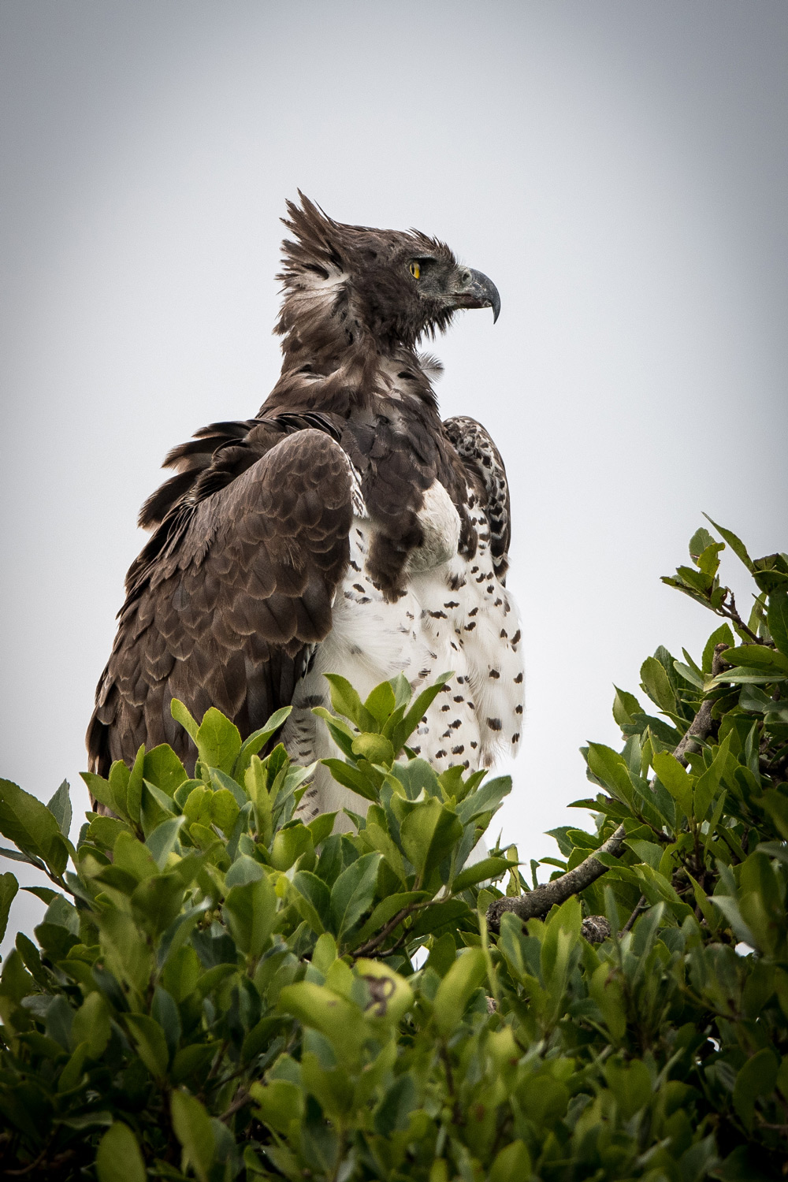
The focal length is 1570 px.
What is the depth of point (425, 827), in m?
1.121
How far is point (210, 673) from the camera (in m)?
1.852
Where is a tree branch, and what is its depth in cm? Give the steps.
Position in the image: (612, 843)
Edges: (496, 931), (726, 644)
Size in pixels = sqrt((726 - 496)**2 + (931 - 644)**2) = 368 px
True size ~ 28.8 cm
Depth = focal length * true size / size in pixels = 1570 * 28.8 / 368 = 122.9 cm
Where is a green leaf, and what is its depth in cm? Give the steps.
Position in the image: (326, 1016)
Edges: (285, 986), (362, 1042)
Size in pixels = sqrt((362 - 285)**2 + (1042 - 986)**2) = 95 px
True size ~ 6.1 cm
Depth = focal length * true size / size in pixels = 1570 * 6.1 / 95 = 100.8 cm
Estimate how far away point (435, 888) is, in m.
1.152
